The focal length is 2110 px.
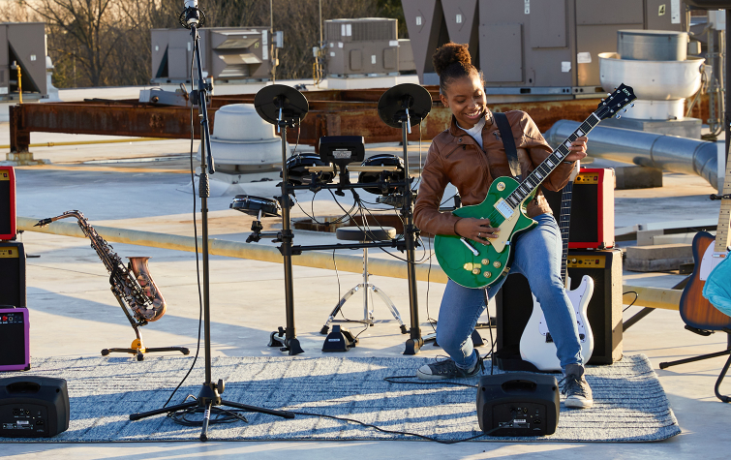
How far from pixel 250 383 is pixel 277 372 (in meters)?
0.53

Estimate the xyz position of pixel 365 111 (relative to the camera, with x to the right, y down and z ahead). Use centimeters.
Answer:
(0, -171, 3055)

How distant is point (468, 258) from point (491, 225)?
10.1 inches

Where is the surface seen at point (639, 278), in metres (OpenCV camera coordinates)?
(2.29, 0.40, 17.60)

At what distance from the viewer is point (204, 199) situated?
10230 millimetres

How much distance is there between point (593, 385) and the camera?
1184cm

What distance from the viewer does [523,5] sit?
1493 inches

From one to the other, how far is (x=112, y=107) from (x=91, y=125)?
95cm

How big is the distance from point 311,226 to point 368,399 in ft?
40.9

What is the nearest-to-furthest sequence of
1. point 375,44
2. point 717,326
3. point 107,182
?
1. point 717,326
2. point 107,182
3. point 375,44

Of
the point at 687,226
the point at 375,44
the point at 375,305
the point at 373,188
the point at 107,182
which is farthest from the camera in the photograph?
the point at 375,44

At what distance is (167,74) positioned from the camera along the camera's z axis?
58.8 metres

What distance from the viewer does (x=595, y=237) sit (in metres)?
12.9

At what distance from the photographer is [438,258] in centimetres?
1163

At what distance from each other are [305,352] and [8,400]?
3.86 metres

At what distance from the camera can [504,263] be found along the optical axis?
1125 centimetres

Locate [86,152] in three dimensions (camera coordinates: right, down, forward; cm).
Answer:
(-593, -165, 4479)

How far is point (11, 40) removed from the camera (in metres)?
50.7

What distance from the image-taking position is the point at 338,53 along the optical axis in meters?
63.8

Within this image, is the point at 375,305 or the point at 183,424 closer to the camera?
the point at 183,424

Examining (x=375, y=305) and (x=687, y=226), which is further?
(x=687, y=226)

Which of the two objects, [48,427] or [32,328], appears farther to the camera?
[32,328]

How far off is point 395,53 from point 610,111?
53950 millimetres
